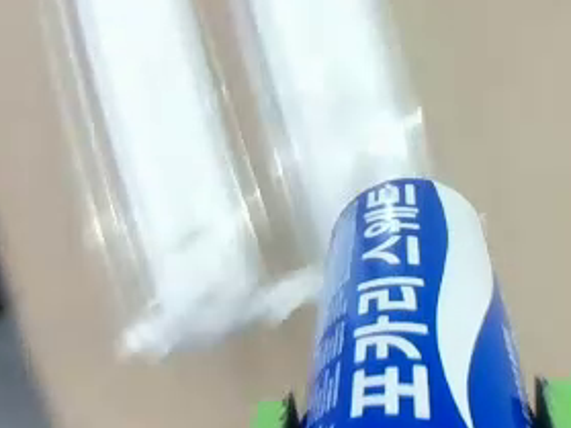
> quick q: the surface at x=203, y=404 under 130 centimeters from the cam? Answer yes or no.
yes
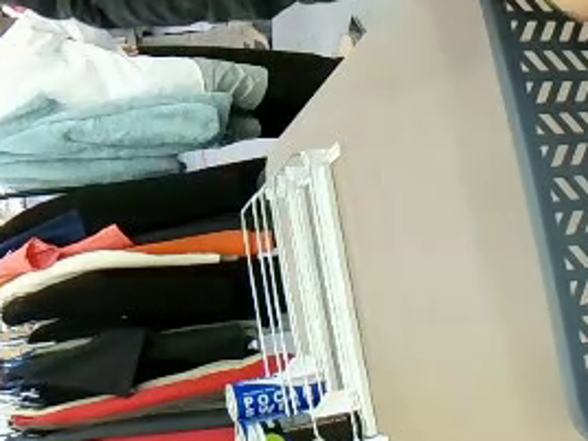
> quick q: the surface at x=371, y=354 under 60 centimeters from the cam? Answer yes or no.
no
